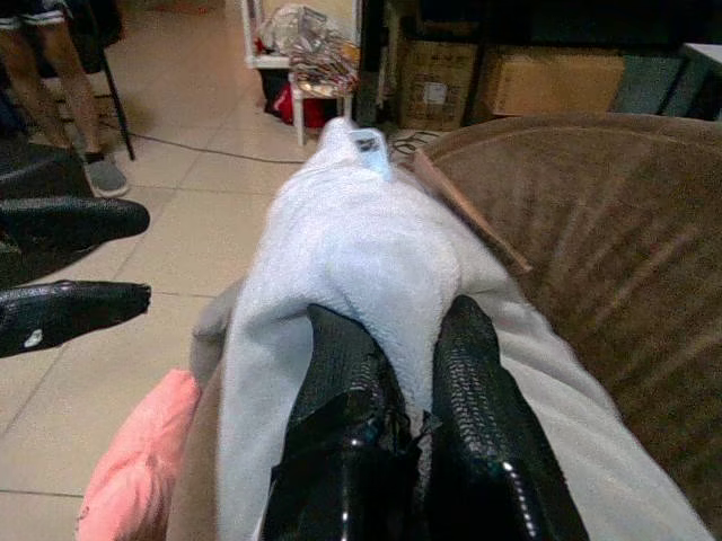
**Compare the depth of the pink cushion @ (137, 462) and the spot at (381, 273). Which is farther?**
the pink cushion @ (137, 462)

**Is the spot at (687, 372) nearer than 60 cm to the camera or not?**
yes

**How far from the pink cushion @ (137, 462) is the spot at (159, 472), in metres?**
0.031 m

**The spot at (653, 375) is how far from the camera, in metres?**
0.473 m

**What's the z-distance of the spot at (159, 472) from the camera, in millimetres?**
579 mm

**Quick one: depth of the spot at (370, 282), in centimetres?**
7.6 cm

